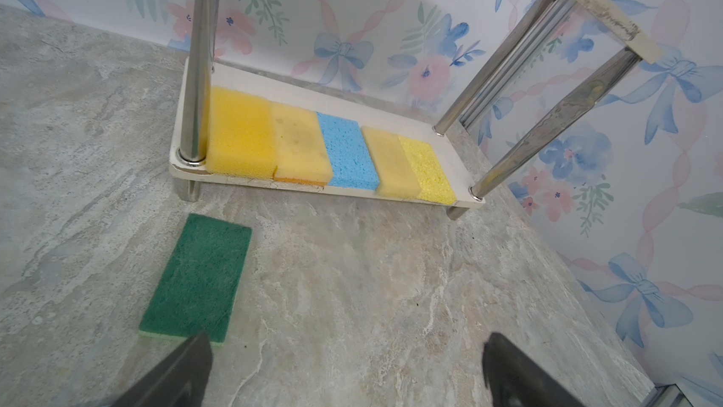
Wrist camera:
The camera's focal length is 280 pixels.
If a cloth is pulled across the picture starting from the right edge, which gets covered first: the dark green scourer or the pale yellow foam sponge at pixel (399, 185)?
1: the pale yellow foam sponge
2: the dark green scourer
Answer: 1
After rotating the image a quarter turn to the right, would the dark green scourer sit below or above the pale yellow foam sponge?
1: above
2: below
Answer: 1
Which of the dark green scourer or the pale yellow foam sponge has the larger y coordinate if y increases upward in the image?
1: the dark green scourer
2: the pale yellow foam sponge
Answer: 2
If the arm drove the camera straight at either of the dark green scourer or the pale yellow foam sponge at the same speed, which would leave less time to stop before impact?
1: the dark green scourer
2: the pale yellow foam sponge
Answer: 1
